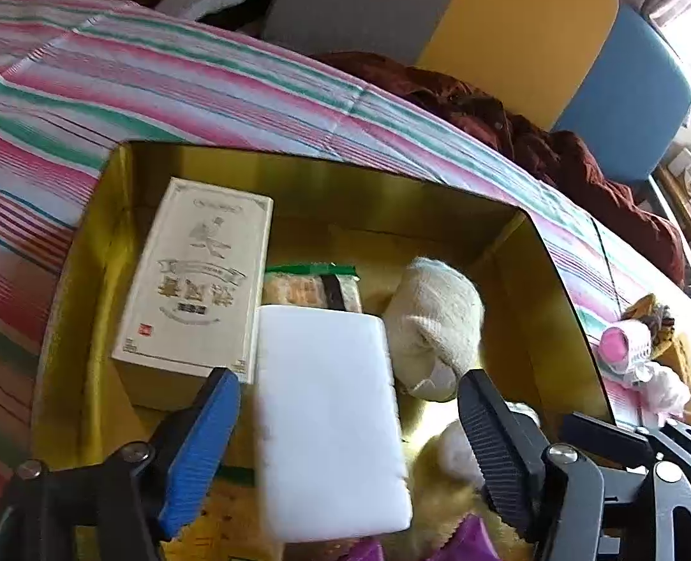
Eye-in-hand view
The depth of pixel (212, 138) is 0.267 meters.
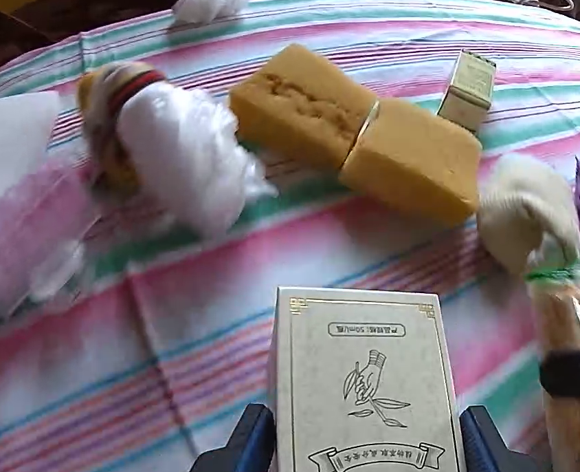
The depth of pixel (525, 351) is 0.174 meters.
